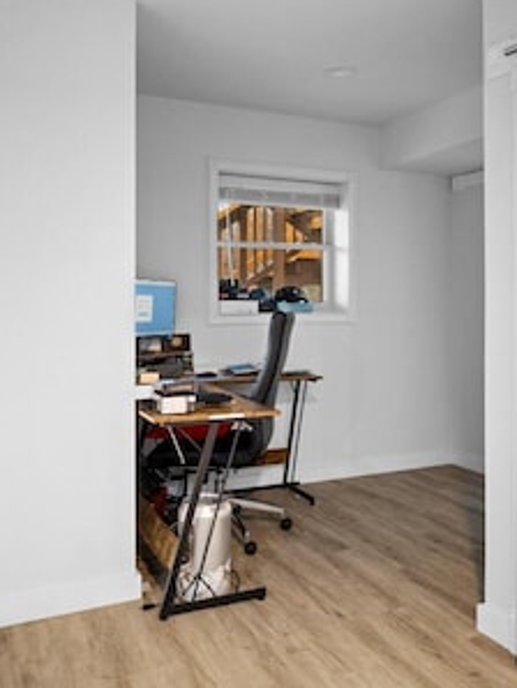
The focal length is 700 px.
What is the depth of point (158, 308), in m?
3.96
